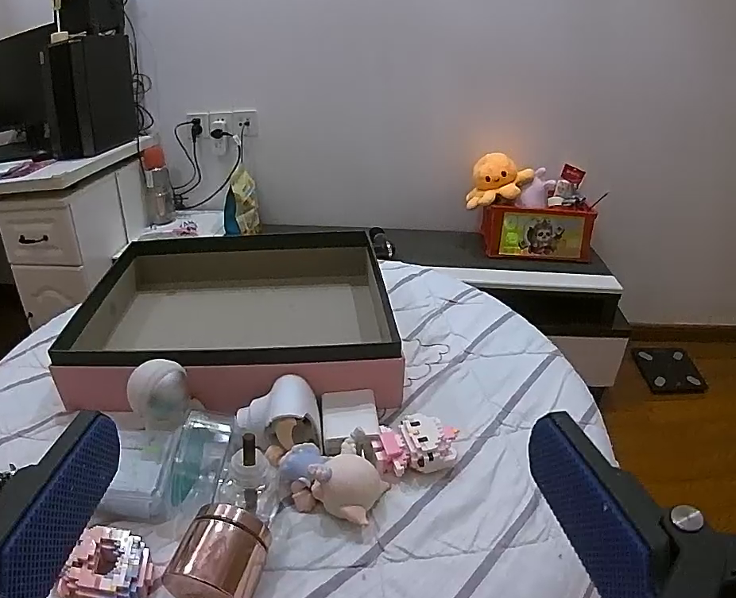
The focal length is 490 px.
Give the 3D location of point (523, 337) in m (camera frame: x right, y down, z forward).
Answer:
(0.153, 0.039, 0.466)

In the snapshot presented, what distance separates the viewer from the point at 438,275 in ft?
1.897

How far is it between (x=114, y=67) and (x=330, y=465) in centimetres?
147.5

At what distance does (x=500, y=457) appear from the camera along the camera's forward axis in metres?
0.328

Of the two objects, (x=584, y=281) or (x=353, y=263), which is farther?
(x=584, y=281)

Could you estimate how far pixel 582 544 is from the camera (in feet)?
0.268

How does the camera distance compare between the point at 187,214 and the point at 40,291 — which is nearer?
the point at 40,291

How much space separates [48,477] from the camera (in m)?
0.072

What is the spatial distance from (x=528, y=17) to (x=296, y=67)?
2.436 ft

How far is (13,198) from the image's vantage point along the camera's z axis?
1078 millimetres

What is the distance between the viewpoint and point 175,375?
12.43 inches

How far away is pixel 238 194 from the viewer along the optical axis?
1.406 m

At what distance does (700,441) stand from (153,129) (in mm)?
2067

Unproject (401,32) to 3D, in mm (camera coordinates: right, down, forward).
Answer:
(117, -796, 1320)

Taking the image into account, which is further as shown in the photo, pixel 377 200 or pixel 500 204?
pixel 377 200

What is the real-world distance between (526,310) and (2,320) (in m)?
2.087

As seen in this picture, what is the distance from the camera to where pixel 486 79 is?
1362 millimetres
